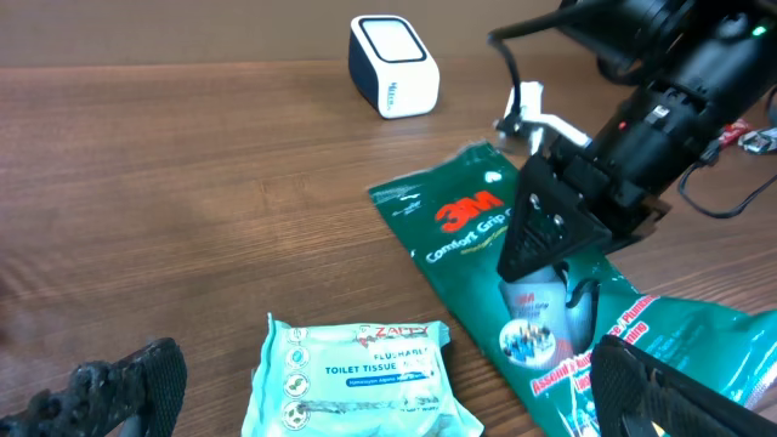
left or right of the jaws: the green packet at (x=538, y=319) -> Right
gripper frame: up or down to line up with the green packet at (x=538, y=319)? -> Down
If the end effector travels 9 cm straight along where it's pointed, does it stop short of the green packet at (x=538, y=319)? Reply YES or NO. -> YES
